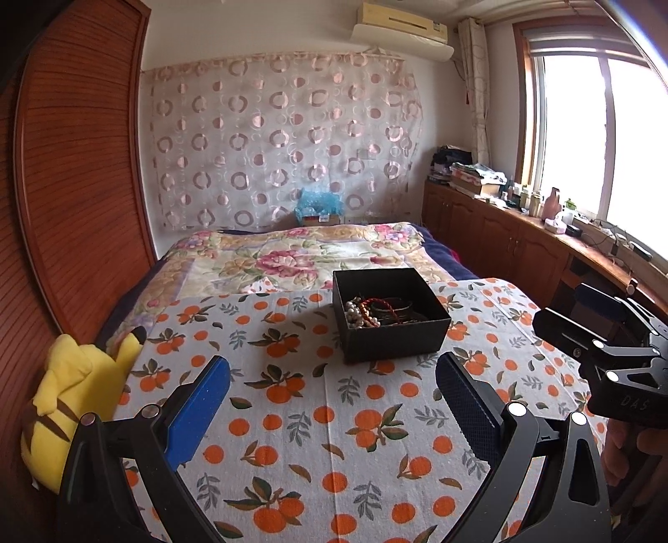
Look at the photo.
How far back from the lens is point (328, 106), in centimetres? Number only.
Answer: 167.6
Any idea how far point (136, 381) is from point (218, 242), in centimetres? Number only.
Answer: 115.5
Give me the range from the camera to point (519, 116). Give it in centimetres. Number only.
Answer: 125.6
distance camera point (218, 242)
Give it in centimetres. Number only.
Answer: 127.5
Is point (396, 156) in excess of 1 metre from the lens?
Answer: yes
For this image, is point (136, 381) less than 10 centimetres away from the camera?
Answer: no
